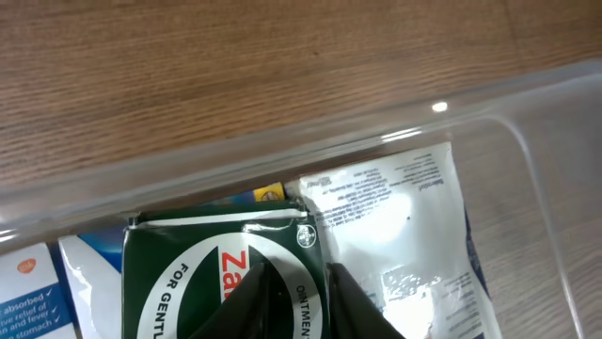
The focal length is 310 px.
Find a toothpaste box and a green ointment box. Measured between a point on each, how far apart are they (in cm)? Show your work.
Toothpaste box: pixel (34, 312), depth ≈ 9.7 cm
Green ointment box: pixel (193, 248), depth ≈ 8.6 cm
Gap in the image plane ≈ 6.0 cm
Depth gap = 9.7 - 8.6 = 1.1 cm
Total distance = √(gap in the image plane² + depth gap²) = √(6.0² + 1.1²) = 6.1 cm
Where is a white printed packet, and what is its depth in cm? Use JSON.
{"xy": [386, 201], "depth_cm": 12.1}
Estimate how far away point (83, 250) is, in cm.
10.1
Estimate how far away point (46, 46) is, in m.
0.13
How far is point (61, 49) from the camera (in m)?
0.13
